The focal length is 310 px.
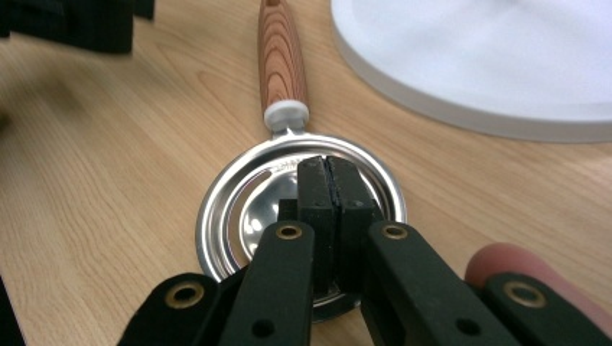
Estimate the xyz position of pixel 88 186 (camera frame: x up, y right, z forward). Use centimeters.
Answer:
(-0.7, -10.2, 14.7)

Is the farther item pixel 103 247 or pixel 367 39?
pixel 367 39

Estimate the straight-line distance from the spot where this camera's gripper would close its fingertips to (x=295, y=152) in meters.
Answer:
0.02

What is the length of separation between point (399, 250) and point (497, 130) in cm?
9.7

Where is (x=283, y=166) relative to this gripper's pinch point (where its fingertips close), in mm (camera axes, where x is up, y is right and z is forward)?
(9, -17, 5)

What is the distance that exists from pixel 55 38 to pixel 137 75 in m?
0.08

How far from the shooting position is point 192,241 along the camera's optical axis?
12.2 cm

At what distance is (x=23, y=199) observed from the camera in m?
0.15

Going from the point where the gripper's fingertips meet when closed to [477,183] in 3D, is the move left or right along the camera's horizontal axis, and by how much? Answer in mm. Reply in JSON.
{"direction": "right", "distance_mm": 59}

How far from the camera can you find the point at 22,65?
0.22 meters

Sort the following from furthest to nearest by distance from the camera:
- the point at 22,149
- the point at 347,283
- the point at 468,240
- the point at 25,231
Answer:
the point at 22,149 > the point at 25,231 > the point at 468,240 > the point at 347,283

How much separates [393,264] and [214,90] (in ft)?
0.48

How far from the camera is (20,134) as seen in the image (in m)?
0.17

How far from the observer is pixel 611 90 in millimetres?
128

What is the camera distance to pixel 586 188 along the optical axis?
0.12 m

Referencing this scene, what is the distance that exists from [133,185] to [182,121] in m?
0.04

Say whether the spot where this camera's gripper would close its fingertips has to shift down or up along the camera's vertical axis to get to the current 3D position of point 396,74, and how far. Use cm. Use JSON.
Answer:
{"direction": "up", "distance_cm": 5.3}

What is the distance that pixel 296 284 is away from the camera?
2.20 inches

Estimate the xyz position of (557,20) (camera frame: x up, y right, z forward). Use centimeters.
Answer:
(7.6, 12.7, 15.6)

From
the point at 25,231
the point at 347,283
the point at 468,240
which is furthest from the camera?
the point at 25,231

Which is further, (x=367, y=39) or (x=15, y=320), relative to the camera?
(x=367, y=39)

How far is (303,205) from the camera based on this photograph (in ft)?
0.25

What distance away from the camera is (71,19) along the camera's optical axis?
4.40 inches

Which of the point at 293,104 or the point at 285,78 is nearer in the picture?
the point at 293,104

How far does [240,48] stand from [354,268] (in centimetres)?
16.3

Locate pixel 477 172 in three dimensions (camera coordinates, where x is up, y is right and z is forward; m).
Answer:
(0.000, 0.069, 0.126)
